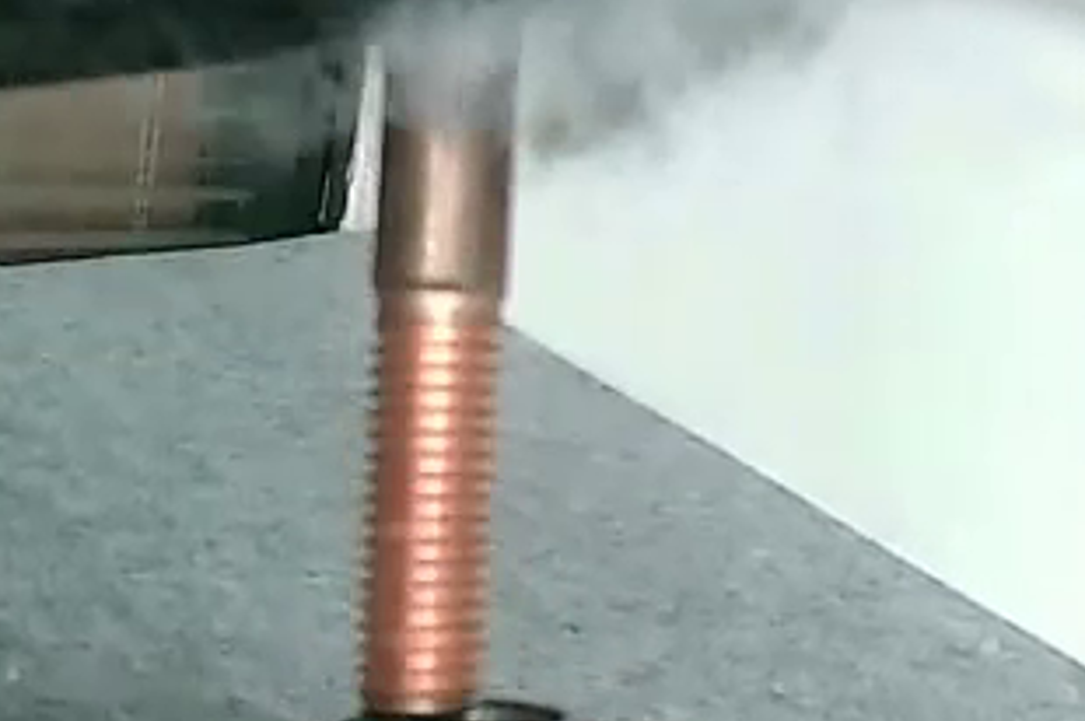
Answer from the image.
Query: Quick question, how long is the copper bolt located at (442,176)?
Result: 4.6 cm.
